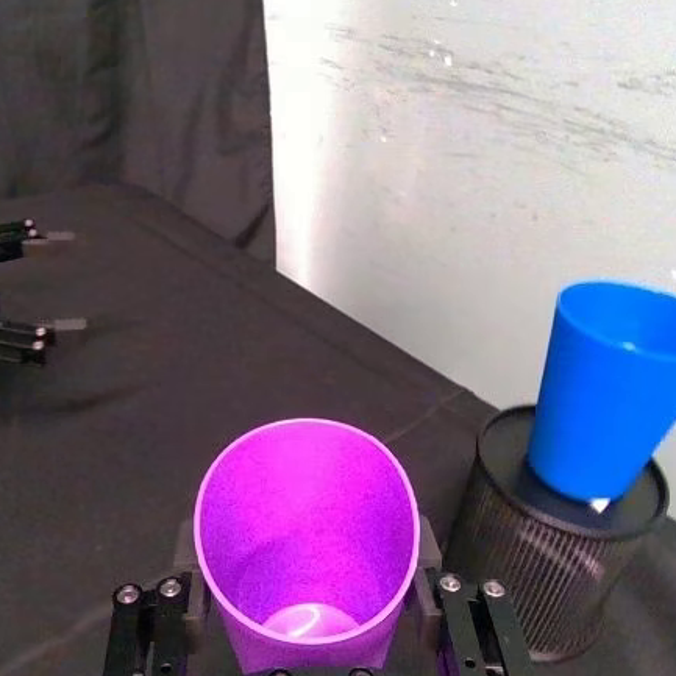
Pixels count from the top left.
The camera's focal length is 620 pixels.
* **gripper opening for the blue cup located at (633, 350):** 5.5 cm
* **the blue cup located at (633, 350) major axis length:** 9.7 cm
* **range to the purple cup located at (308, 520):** 17.5 cm
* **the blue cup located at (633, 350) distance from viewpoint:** 22.2 cm
